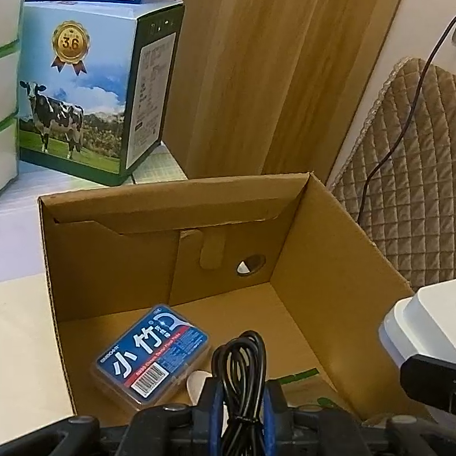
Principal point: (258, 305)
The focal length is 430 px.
Input: How many millimetres is the blue packet from the camera along each axis? The axes are x forward, y left, z up; give signed x, y, z.
Output: (303, 66, -54)
Input: Locate the white plug adapter in 3D relative to the camera. Output x, y, z in millimetres, where the axes are x forward, y left, z up.
Output: (161, -80, -17)
